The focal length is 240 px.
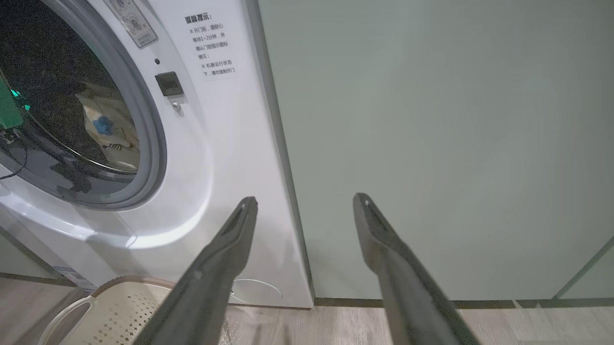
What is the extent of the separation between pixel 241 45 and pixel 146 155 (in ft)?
0.643

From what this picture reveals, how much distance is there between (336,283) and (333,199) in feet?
0.649

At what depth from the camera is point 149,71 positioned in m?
0.228

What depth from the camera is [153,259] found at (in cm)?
41.5

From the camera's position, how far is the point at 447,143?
0.744ft

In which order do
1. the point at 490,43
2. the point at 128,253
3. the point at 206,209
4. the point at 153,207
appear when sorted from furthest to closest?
the point at 128,253
the point at 153,207
the point at 206,209
the point at 490,43

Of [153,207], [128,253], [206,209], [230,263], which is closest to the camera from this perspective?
[230,263]

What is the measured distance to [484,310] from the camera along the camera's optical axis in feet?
1.537

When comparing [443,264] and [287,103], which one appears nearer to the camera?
[287,103]

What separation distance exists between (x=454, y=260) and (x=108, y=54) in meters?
0.493

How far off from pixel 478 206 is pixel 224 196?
311mm

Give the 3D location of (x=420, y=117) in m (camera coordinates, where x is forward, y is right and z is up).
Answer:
(0.214, 0.107, 0.051)

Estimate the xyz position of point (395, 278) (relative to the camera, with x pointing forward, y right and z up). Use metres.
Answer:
(0.066, 0.026, -0.030)

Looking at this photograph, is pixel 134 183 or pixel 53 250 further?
pixel 53 250

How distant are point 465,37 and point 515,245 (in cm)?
29.6

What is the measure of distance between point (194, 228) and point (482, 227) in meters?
0.396

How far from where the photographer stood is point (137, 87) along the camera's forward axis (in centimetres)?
24.0

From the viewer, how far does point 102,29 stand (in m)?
0.208

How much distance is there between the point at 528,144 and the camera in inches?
8.67

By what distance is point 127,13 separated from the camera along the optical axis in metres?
0.198

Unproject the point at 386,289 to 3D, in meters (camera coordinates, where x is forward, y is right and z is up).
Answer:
(0.070, 0.025, -0.036)

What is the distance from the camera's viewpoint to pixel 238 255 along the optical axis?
0.080 metres

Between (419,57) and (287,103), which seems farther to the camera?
(287,103)
